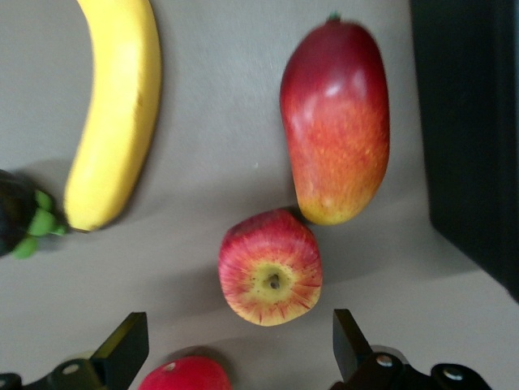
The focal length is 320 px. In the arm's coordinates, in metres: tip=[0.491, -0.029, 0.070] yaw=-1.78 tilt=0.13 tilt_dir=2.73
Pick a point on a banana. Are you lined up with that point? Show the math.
Banana: at (126, 80)
Going straight down, the gripper lands at: (245, 296)
Gap right in the image ≈ -0.069 m
Gap up in the image ≈ 0.125 m
Image right, in the arm's axes = (cos(yaw), sin(yaw)) = (cos(-1.78), sin(-1.78)) = (-0.208, -0.978)
Image up, in the arm's axes = (-sin(yaw), cos(yaw)) = (0.978, -0.208)
Move = gap right * image right + gap up * image up = -0.069 * (-0.208, -0.978) + 0.125 * (0.978, -0.208) = (0.137, 0.041) m
New position = tip + move = (0.491, -0.029) + (0.137, 0.041) = (0.628, 0.012) m
Length of the move = sqrt(0.137^2 + 0.041^2) = 0.143 m
Lined up (within 0.02 m)? 0.143 >= 0.02, so no
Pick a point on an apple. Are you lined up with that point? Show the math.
Apple: at (269, 259)
Going straight down, the gripper lands at: (245, 296)
Gap right in the image ≈ 0.015 m
Gap up in the image ≈ 0.022 m
Image right, in the arm's axes = (cos(yaw), sin(yaw)) = (cos(-1.78), sin(-1.78)) = (-0.208, -0.978)
Image up, in the arm's axes = (-sin(yaw), cos(yaw)) = (0.978, -0.208)
Move = gap right * image right + gap up * image up = 0.015 * (-0.208, -0.978) + 0.022 * (0.978, -0.208) = (0.018, -0.019) m
New position = tip + move = (0.491, -0.029) + (0.018, -0.019) = (0.509, -0.048) m
Length of the move = sqrt(0.018^2 + (-0.019)^2) = 0.026 m
Lined up (within 0.02 m)? 0.026 >= 0.02, so no
